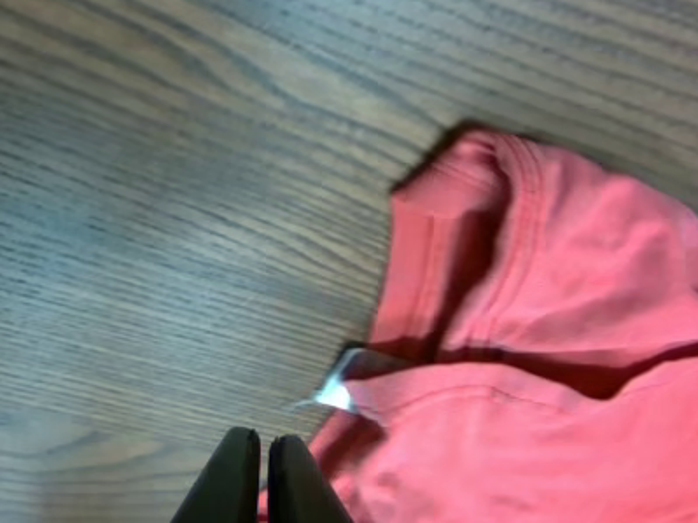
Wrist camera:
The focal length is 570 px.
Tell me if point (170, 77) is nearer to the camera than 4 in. no
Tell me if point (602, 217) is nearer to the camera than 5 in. no
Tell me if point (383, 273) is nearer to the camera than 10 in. yes
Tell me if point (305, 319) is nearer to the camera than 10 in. yes
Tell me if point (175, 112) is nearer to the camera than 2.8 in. no
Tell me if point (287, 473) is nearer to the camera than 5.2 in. yes
